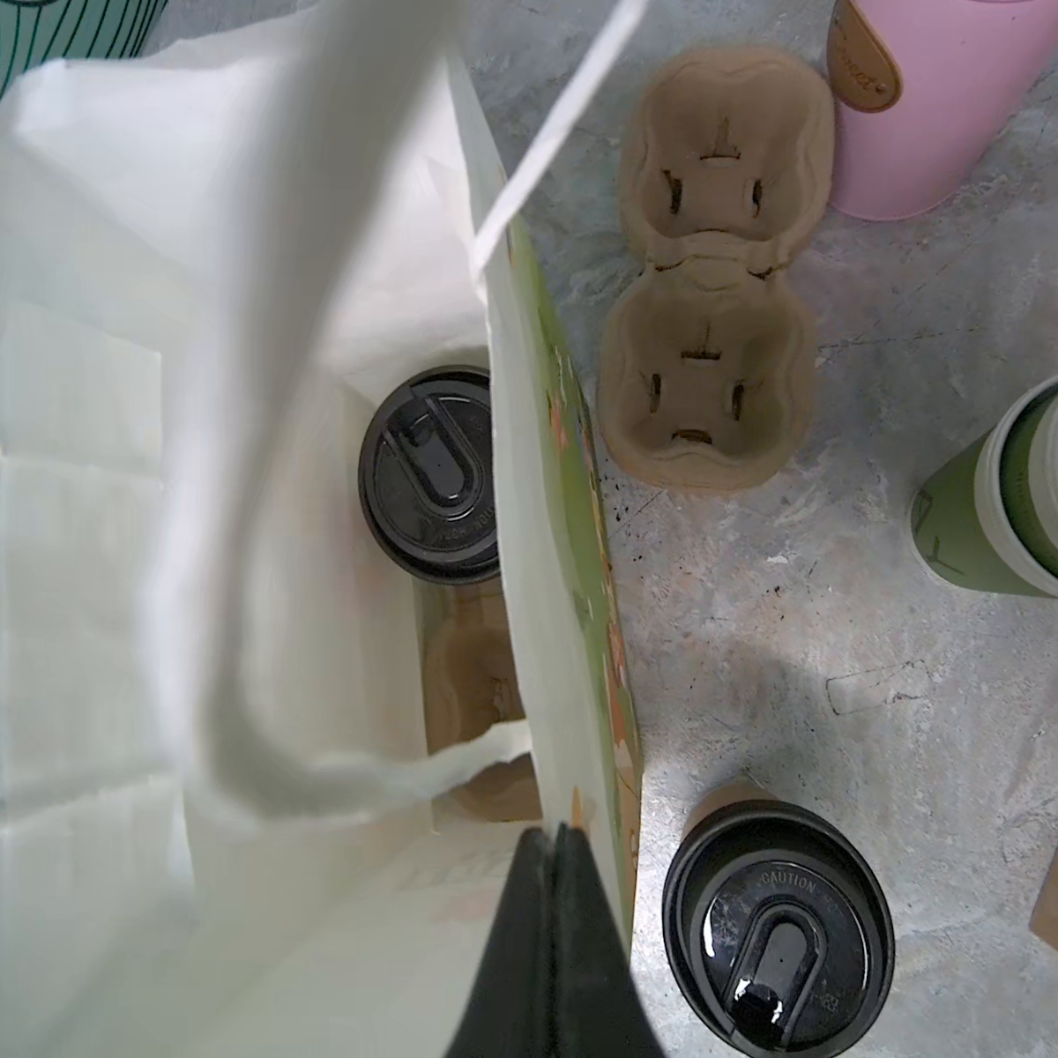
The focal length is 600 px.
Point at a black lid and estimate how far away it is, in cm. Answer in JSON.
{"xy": [776, 916], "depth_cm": 22.7}
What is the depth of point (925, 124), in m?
0.293
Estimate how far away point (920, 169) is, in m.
0.322
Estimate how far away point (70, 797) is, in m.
0.149
